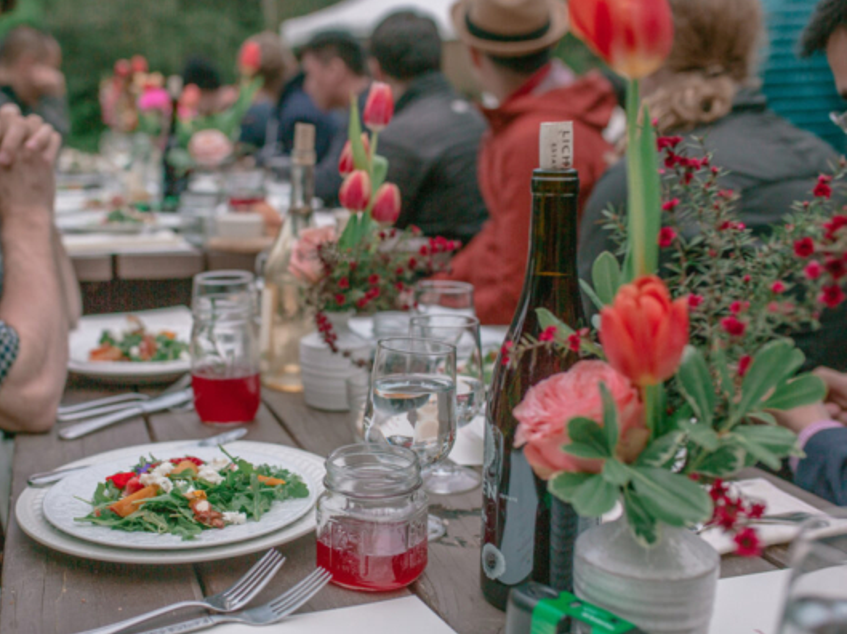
How far from the wine bottle @ <514, 378> is the white plate @ <181, 556>, in inches? Leave out the unit.

11.2

At what distance from the camera does the flower arrangement @ <367, 234> appear, in inches? Leave out the unit.

53.9

Range to the wine bottle @ <514, 378>, in inches? Leave out the unit.

39.1

From where this photo was taken, how far away is the silver fork @ <212, 604>, in inches? Leave out the unit.

37.0

